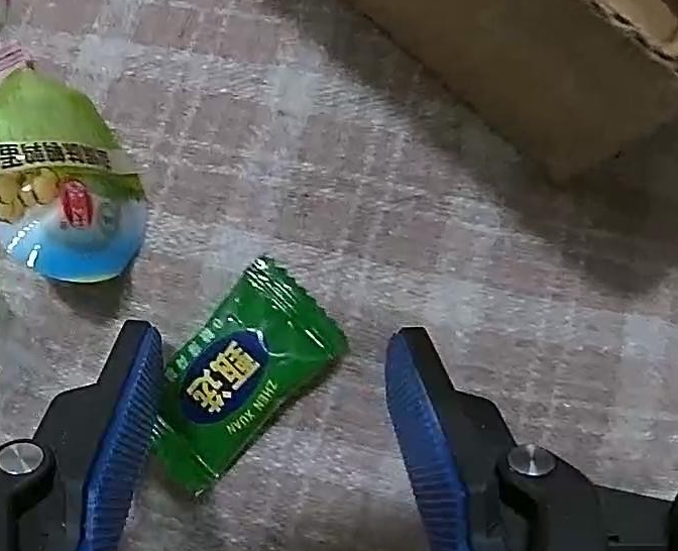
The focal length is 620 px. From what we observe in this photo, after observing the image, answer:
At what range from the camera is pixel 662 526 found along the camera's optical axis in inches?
2.96

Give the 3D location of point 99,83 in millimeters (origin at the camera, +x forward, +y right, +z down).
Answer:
(135, -57, -45)

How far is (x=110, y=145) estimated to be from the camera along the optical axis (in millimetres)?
130

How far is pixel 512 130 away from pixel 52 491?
0.111m

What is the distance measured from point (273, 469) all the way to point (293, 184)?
0.061m

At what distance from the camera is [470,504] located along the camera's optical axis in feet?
0.256

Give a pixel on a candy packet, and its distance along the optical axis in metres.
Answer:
[249, 378], 0.122 metres

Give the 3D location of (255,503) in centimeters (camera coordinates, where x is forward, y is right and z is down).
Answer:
(12.5, -1.6, 4.9)

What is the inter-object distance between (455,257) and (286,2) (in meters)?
0.072

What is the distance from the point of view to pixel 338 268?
0.433ft

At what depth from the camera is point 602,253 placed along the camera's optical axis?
5.24 inches

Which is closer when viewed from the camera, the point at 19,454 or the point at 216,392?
the point at 19,454

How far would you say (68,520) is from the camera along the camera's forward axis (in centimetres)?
7.0

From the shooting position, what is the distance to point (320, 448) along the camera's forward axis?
0.416 ft

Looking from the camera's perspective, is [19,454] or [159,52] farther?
[159,52]

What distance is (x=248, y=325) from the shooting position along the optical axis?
12.3cm

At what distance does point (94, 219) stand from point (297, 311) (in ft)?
0.147

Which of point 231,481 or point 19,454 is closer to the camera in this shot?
point 19,454
